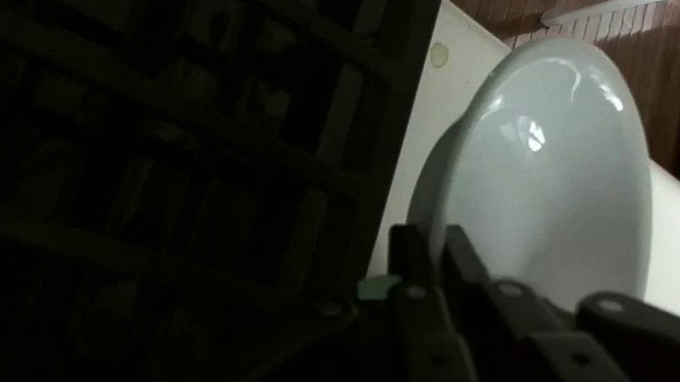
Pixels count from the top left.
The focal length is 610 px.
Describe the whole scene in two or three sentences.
A shiny, pale oval-looking dish appears tilted at the tips of dark gripper fingers on the right. The left side is filled by a very dark, grid-like structure with dim shapes showing through its gaps. Behind the dish are a pale surface and a brown, wood-like area.
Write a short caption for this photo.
Robot gripper at a glossy white dish beside a dark rack
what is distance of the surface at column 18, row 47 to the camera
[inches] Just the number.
6.7
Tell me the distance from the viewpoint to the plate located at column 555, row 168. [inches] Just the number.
8.3
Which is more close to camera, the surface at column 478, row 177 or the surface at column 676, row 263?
surface at column 478, row 177
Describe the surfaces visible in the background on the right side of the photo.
There is a smooth, pale surface, with a brown, wood-like surface beyond it in the upper right.
